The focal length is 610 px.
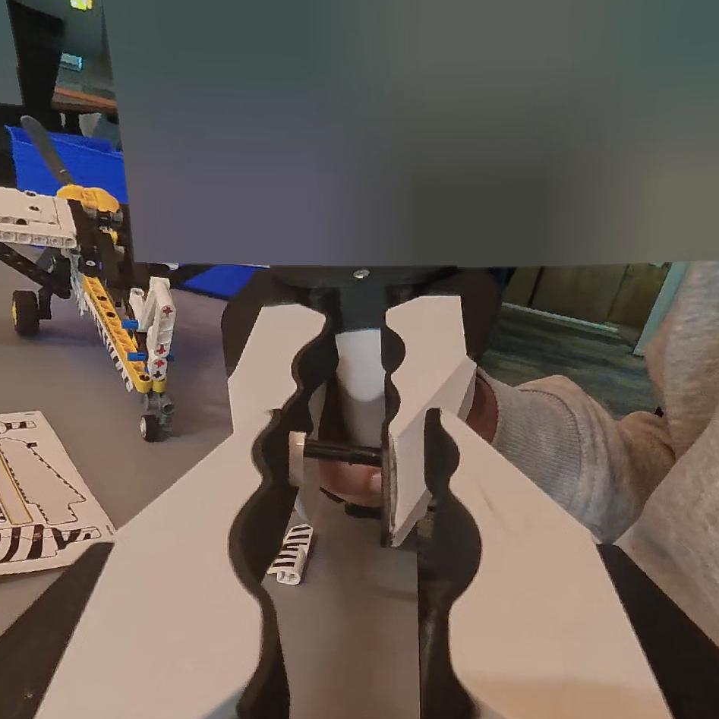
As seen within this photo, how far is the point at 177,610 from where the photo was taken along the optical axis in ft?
0.253

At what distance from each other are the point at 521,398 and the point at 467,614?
0.785 ft

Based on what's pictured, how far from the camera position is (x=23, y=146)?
606 mm

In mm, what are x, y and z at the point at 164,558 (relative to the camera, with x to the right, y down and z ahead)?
(-29, 30, 87)

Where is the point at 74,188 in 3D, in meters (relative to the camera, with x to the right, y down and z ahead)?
(-0.196, -0.110, 0.455)

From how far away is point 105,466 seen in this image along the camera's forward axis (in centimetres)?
31.2

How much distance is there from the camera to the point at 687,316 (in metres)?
0.271

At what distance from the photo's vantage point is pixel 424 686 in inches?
8.29

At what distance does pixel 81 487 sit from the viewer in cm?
28.9

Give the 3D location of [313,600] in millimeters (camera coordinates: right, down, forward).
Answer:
(-20, 104, 245)

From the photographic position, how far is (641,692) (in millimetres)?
64

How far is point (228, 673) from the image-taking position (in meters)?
0.067

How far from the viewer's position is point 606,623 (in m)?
0.075
